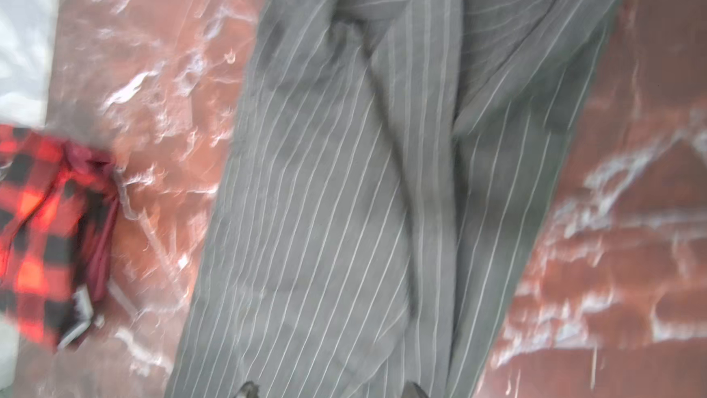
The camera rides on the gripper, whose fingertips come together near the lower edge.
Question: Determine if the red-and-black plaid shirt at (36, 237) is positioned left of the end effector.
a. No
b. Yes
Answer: b.

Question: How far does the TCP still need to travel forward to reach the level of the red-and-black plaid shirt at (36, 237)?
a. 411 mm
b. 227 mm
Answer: b.

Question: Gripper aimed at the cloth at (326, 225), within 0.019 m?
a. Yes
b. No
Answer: a.

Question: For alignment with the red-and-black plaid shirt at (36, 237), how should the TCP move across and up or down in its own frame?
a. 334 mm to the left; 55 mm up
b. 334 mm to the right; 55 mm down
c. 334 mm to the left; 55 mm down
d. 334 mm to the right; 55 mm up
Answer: c.

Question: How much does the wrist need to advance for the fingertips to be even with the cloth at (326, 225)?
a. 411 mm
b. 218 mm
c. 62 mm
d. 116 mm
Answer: d.

